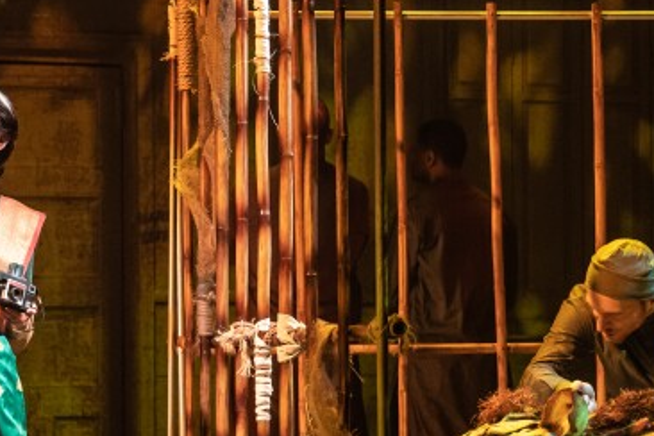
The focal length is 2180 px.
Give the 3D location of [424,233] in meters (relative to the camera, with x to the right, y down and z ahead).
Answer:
(0.32, 0.05, 7.18)

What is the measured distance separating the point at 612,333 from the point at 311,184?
4.59 ft

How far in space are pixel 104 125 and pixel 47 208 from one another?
0.35 metres

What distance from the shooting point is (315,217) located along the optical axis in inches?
166

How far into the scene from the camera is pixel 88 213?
7.73 meters

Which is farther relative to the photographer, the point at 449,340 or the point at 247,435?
the point at 449,340

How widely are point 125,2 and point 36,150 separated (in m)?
0.61

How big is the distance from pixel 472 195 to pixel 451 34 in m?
0.85

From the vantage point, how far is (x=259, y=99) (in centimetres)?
471

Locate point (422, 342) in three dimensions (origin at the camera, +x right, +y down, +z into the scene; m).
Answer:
(0.32, 0.42, 7.36)

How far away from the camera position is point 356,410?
4.54 metres

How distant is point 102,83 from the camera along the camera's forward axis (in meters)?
7.75

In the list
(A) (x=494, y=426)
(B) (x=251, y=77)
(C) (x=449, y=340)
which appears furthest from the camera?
(C) (x=449, y=340)

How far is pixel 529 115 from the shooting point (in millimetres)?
7998

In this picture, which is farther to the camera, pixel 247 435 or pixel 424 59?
pixel 424 59

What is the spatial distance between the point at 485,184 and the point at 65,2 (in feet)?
5.34

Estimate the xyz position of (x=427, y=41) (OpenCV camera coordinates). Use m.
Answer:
(0.37, -0.63, 7.93)

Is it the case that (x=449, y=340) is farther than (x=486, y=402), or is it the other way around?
(x=449, y=340)

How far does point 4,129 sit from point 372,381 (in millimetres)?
3076

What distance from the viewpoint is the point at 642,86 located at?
8093mm

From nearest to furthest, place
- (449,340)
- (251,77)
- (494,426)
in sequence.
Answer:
(494,426), (251,77), (449,340)

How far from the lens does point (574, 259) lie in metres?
8.01

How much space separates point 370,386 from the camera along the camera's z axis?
7812 millimetres
